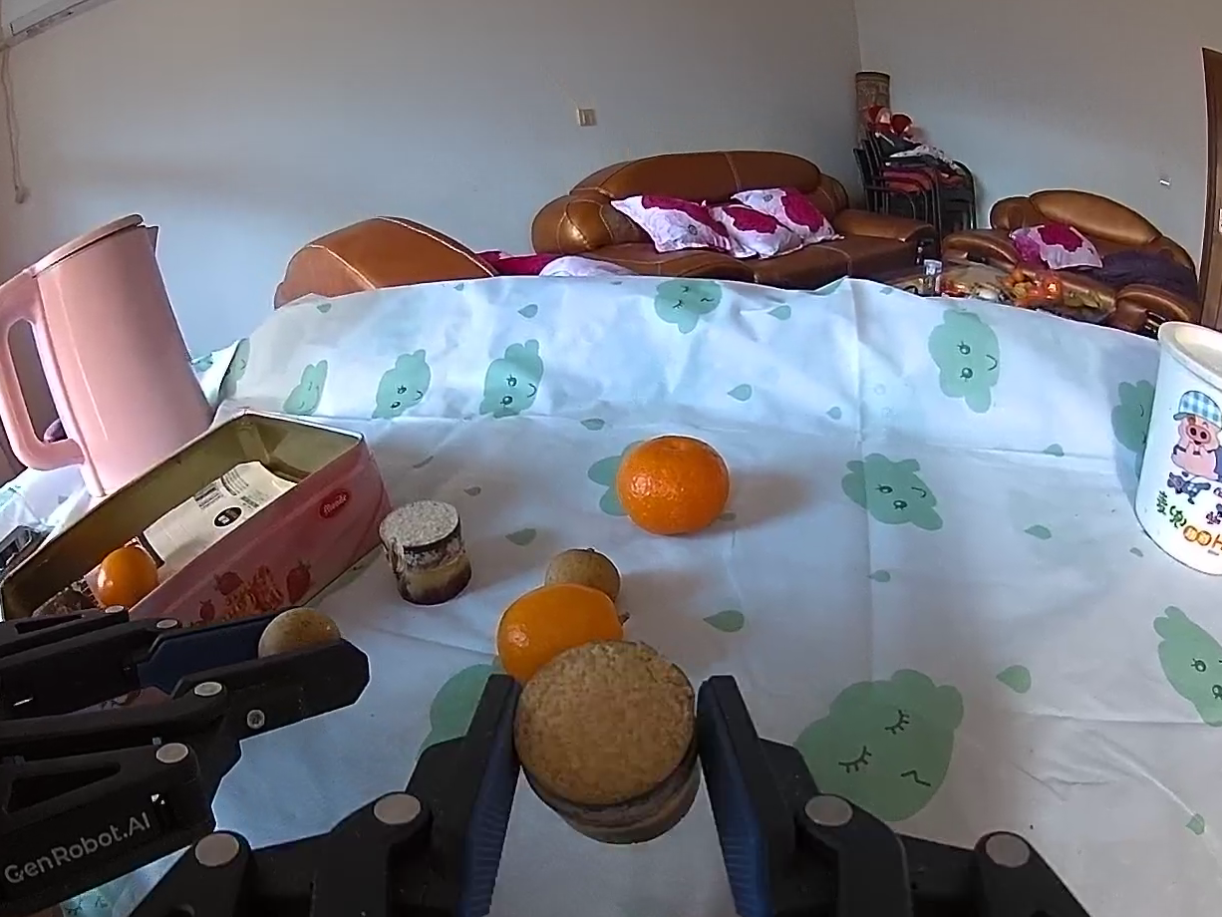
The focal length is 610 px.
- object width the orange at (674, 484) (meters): 0.047
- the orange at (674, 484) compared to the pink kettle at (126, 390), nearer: orange
